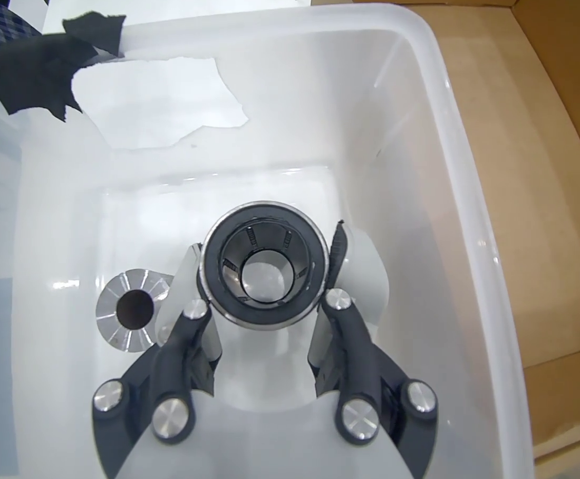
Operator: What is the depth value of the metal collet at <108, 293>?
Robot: Maybe 112 millimeters.
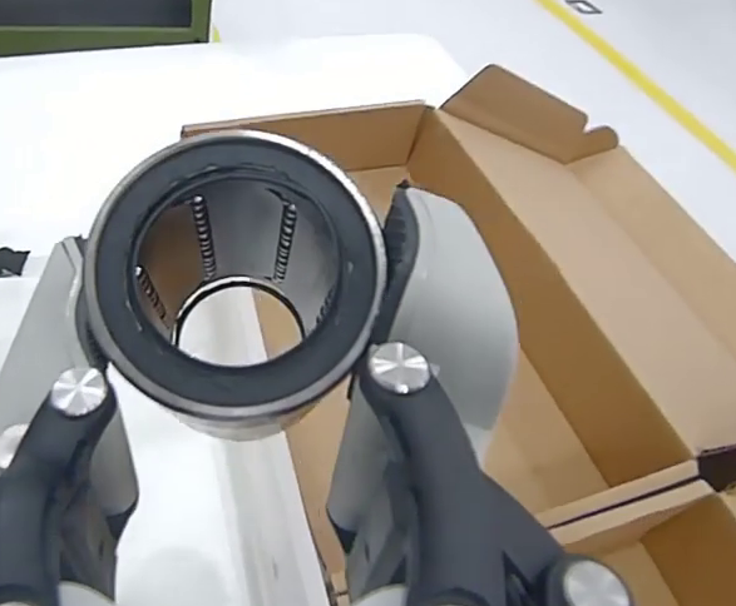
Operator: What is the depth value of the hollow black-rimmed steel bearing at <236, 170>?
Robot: Maybe 108 millimeters.
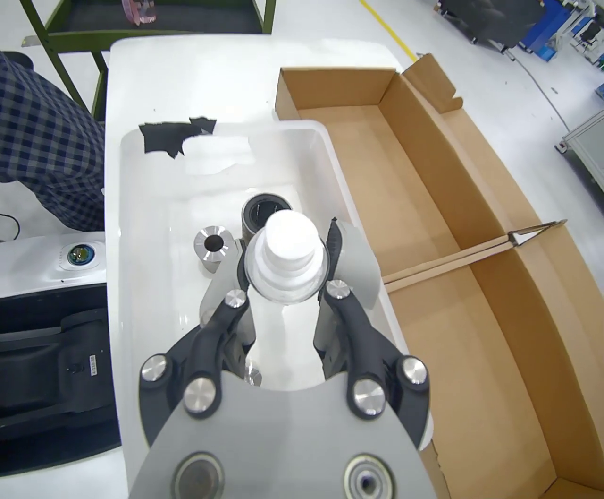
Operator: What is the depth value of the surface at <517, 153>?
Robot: Maybe 1525 millimeters.
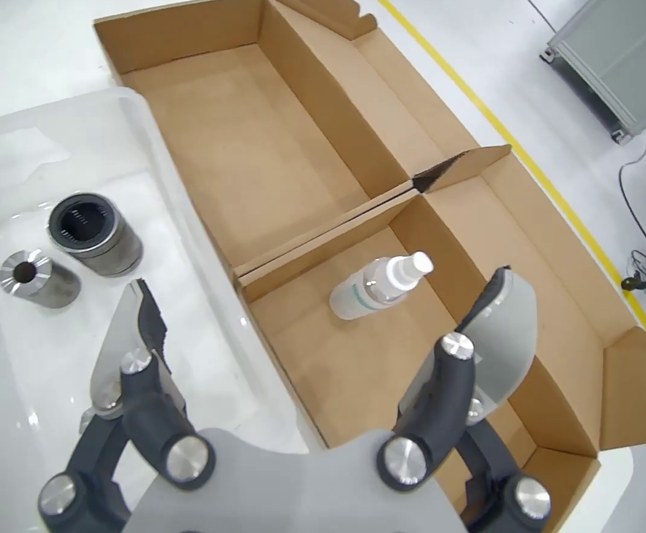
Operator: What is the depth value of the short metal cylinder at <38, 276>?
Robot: Maybe 203 millimeters.
